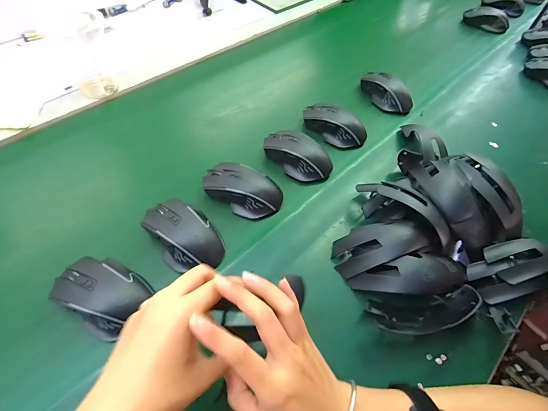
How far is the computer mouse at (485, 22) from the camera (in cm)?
87.5
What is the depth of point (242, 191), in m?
0.451
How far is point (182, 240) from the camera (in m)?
0.400
